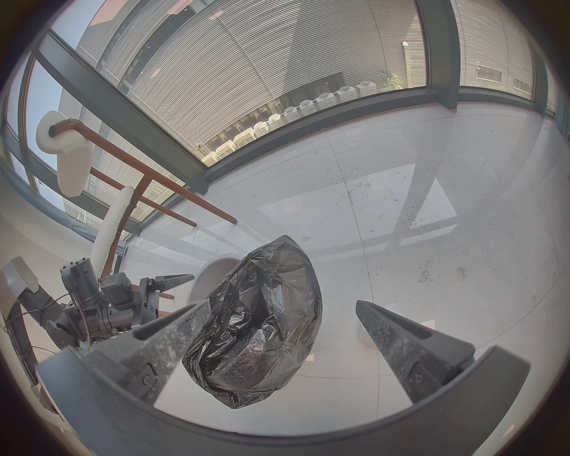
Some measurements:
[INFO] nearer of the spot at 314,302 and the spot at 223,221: the spot at 314,302
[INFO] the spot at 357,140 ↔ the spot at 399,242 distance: 0.429 m
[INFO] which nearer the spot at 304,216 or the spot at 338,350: the spot at 338,350
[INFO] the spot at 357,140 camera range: 0.523 m
